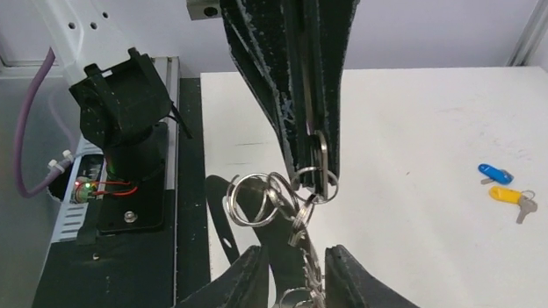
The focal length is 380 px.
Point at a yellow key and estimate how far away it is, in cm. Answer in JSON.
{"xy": [502, 194], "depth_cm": 50.9}
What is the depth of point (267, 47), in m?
0.12
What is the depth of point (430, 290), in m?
0.40
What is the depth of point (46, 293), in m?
0.36
